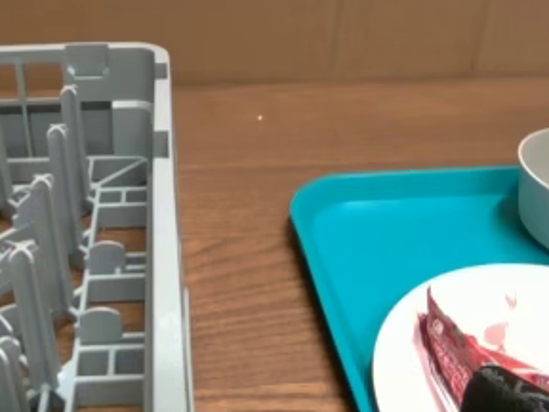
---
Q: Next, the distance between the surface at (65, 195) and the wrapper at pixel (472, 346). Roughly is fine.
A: Roughly 22 centimeters.
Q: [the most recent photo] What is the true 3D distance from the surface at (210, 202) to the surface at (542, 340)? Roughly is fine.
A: The distance is about 22 centimeters.
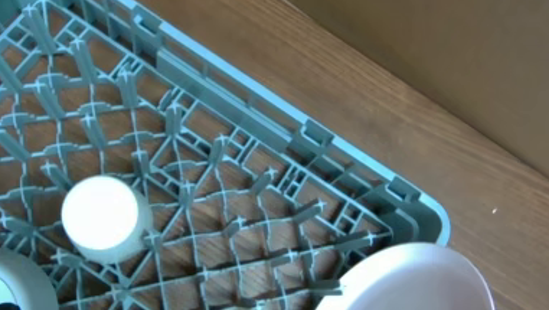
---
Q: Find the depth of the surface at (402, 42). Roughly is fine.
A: Somewhere near 53 centimeters.
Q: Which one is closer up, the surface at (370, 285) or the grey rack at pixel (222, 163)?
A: The surface at (370, 285).
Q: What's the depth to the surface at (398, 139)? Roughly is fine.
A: It's roughly 57 centimeters from the lens.
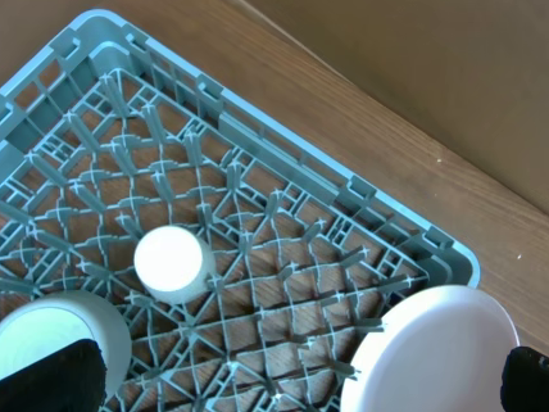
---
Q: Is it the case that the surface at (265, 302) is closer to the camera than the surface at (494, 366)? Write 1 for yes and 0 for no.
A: 0
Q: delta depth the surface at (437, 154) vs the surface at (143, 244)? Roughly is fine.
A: Roughly 19 centimeters farther from the camera.
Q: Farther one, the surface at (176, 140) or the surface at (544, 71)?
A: The more distant is the surface at (176, 140).
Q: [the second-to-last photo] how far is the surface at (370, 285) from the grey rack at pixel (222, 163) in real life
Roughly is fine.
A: Approximately 19 centimeters.
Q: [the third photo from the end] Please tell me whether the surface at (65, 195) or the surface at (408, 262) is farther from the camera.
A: The farther one is the surface at (408, 262).
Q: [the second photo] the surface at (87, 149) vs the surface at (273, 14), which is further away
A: That's the surface at (273, 14).
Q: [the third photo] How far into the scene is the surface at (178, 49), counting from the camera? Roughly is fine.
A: 57 centimeters, roughly.
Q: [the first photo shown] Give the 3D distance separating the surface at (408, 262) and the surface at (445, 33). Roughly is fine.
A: It comes to 32 centimeters.
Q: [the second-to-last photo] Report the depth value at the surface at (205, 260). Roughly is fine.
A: Estimated at 47 centimeters.
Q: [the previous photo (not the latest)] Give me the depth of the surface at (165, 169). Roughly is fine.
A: 48 centimeters.
